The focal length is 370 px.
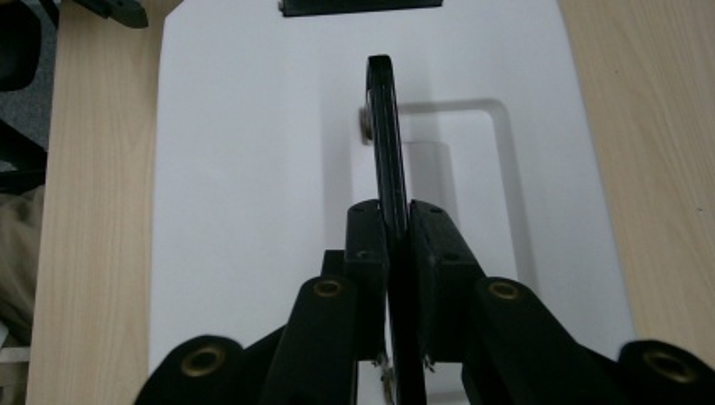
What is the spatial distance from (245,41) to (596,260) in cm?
15.5

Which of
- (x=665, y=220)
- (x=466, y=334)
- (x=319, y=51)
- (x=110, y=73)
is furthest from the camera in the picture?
(x=110, y=73)

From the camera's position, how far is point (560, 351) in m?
0.05

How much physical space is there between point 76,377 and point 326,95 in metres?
0.28

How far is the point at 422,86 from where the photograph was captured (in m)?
0.15

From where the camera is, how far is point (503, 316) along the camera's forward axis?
0.06m

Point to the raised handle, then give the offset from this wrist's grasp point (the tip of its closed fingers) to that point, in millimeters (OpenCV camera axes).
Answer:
(385, 137), offset (-1, -26, -16)

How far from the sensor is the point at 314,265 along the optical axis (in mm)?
126

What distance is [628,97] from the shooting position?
305 mm

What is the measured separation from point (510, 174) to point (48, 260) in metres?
0.33

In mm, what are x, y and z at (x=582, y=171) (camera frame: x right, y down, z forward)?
(85, -12, 136)

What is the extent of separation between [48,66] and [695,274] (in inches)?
56.00

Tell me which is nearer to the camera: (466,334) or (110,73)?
(466,334)

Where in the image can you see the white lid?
[245,169]

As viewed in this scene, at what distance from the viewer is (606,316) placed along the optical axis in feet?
0.40

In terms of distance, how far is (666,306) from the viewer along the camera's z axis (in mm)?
274

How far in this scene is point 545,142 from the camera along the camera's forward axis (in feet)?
0.46

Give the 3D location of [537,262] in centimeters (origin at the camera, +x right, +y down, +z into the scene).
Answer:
(6.4, 2.1, 12.9)
